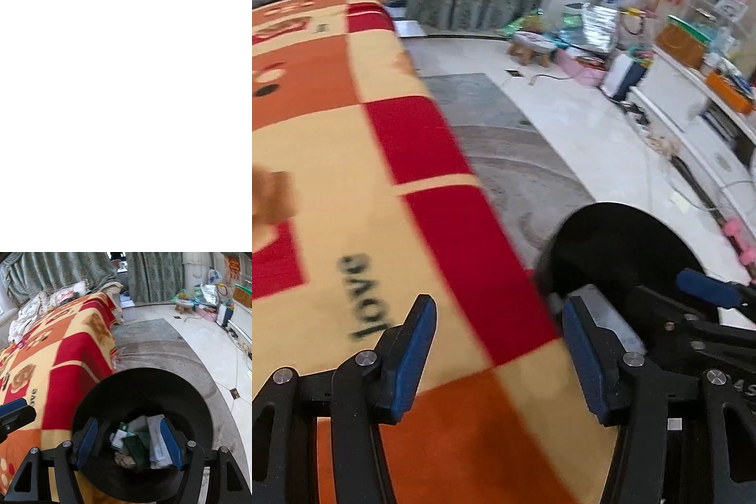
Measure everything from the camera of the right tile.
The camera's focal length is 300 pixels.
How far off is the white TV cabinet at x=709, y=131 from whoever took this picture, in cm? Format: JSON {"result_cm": 115.5}
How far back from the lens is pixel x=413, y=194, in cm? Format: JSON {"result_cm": 21.5}
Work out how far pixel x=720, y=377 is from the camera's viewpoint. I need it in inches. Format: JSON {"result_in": 2.6}
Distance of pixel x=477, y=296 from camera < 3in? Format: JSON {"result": false}
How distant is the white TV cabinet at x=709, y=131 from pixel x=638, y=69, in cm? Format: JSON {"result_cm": 58.8}
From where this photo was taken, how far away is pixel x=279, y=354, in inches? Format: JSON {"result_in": 5.2}
